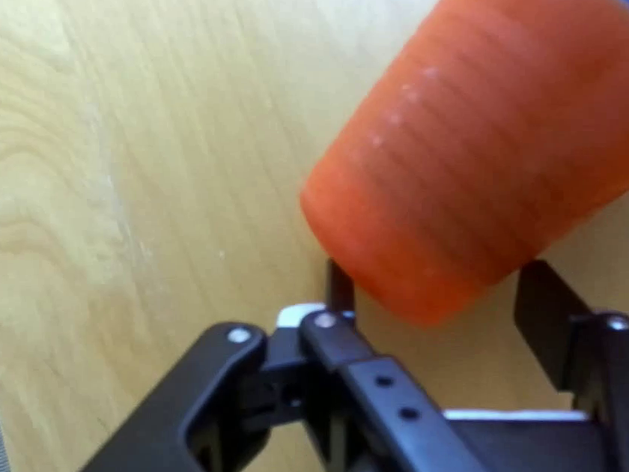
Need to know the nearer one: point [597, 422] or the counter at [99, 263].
point [597, 422]
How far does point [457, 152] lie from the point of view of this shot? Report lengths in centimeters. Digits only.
12.5
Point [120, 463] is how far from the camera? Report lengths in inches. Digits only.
3.3
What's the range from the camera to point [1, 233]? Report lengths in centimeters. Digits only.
21.3
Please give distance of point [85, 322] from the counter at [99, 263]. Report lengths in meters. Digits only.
0.022
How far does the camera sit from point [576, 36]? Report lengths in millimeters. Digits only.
108
